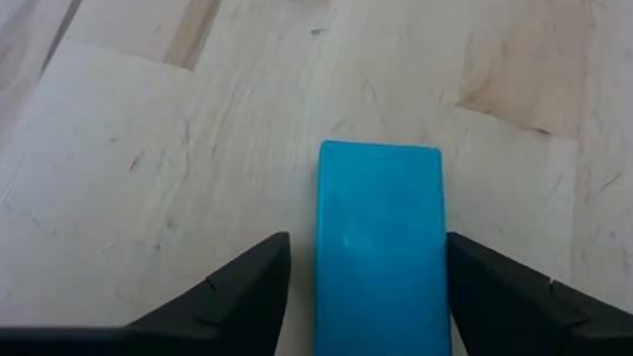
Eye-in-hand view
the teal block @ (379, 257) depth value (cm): 9.4
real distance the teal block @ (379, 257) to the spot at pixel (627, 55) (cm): 12.4
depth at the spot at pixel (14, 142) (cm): 11.1
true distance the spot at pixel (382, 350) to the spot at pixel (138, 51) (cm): 11.2
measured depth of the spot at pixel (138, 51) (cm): 12.1
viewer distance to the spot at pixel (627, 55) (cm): 13.3
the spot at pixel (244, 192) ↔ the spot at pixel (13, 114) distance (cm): 7.0
